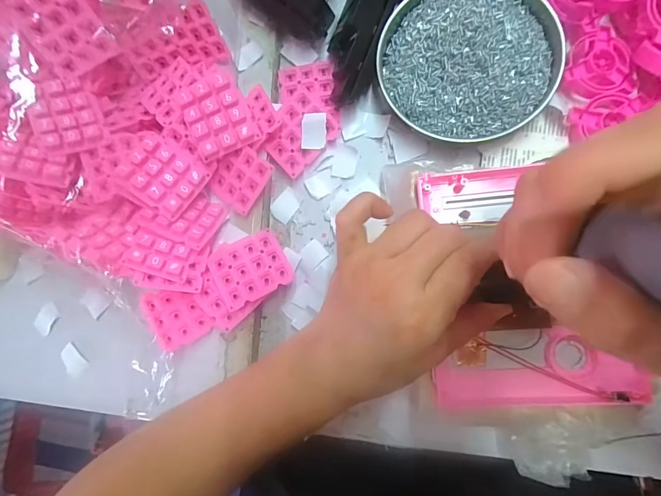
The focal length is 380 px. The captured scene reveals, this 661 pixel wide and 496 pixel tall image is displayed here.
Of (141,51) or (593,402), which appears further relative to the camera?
(141,51)

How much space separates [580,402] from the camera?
25.1 centimetres

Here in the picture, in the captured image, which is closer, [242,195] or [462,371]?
[462,371]

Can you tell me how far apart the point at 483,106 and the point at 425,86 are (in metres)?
0.049

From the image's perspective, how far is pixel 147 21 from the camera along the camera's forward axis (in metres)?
0.301

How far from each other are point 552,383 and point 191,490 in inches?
9.47

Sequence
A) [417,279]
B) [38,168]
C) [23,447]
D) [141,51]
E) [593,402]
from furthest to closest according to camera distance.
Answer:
[23,447]
[141,51]
[38,168]
[593,402]
[417,279]

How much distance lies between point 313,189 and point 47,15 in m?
0.234

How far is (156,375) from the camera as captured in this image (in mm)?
317

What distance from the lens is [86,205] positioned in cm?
31.9

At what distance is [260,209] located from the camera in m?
0.324

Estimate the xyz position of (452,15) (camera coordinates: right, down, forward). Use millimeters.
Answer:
(95, -182, 295)

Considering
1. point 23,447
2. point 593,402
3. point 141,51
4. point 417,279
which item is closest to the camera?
point 417,279

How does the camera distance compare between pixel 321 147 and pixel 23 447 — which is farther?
pixel 23 447

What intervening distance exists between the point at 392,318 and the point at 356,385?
0.152 feet

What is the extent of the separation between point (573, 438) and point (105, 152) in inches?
15.81

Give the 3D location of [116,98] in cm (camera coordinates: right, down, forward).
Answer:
(-18.6, -13.0, 32.9)

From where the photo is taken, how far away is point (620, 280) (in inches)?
4.19

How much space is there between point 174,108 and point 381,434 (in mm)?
313

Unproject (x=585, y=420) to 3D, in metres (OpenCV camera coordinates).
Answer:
(0.169, 0.114, 0.250)

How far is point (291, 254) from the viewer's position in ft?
1.069

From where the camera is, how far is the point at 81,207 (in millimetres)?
315

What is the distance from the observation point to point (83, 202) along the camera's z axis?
0.316 meters
